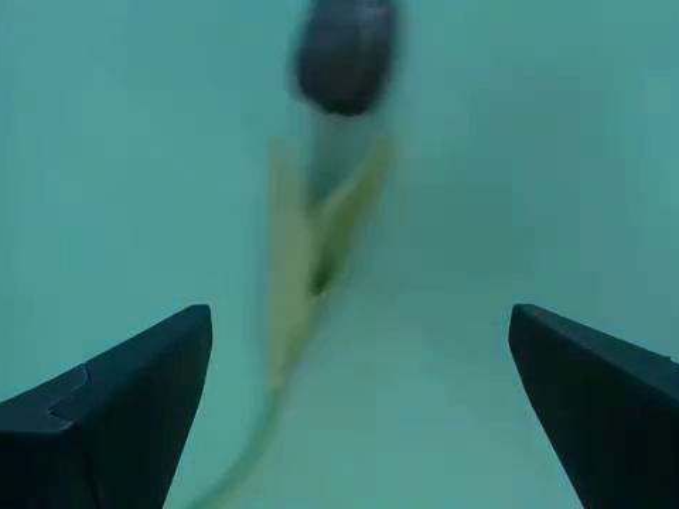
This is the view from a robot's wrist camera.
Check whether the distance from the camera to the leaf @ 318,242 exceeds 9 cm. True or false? true
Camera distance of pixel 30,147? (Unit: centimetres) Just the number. 21.0
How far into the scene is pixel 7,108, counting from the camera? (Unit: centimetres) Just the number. 21.0
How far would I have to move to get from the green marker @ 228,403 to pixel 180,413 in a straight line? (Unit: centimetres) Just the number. not in this picture
